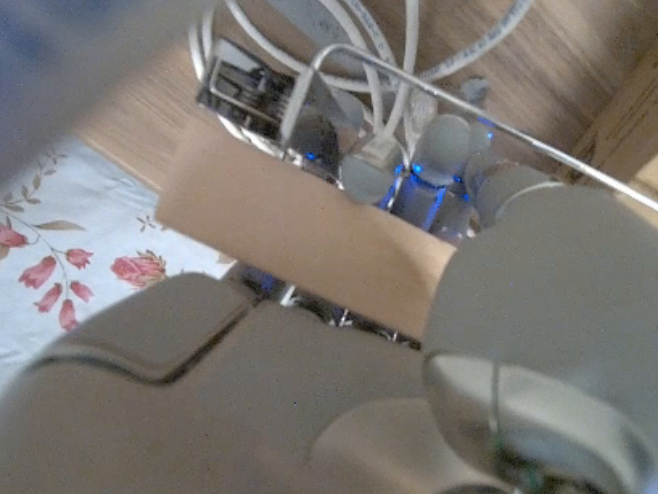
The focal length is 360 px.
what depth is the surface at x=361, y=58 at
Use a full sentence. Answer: The distance from the camera to the surface at x=361, y=58 is 6.9 inches.
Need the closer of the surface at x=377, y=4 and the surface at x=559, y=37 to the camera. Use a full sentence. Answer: In the depth comparison of the surface at x=377, y=4 and the surface at x=559, y=37, the closer one is the surface at x=559, y=37.
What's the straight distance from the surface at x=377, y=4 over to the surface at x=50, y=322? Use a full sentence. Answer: The distance from the surface at x=377, y=4 to the surface at x=50, y=322 is 13.7 inches.
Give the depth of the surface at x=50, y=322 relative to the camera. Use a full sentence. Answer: The distance from the camera to the surface at x=50, y=322 is 13.4 inches.
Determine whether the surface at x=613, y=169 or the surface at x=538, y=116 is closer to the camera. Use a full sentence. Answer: Of the surface at x=538, y=116 and the surface at x=613, y=169, the one nearer the lens is the surface at x=613, y=169.
